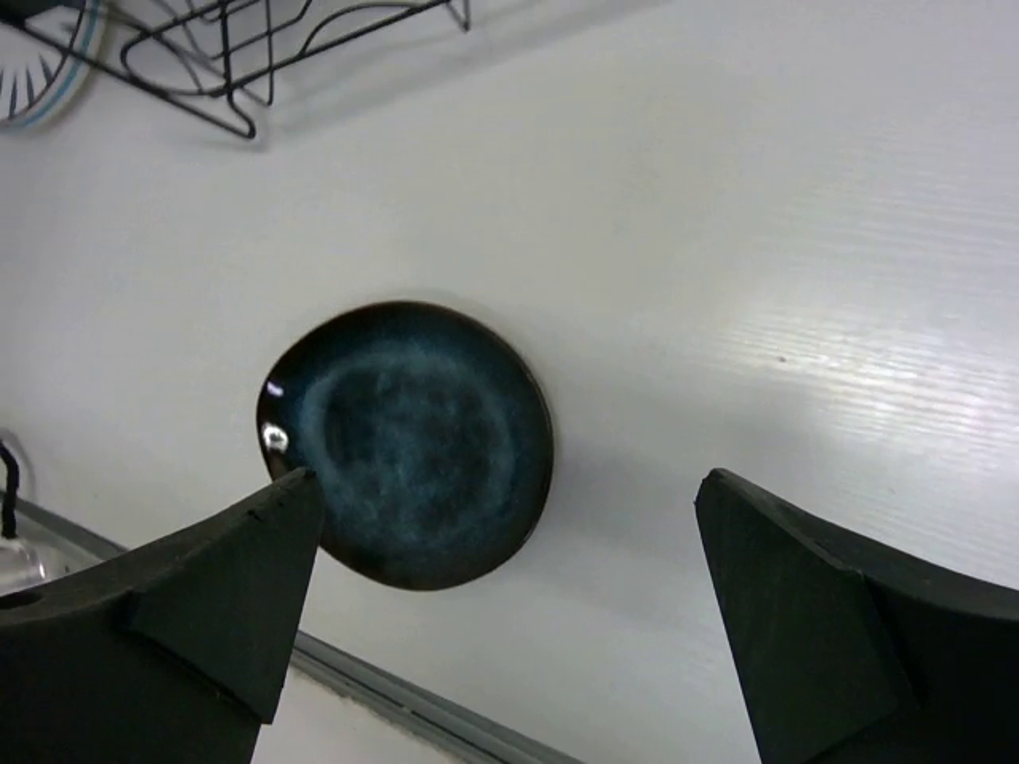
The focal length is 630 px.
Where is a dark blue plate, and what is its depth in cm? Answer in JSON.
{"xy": [416, 414], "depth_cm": 37.2}
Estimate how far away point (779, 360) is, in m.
0.305
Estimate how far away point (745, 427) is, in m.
0.311
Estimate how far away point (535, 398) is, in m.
0.336
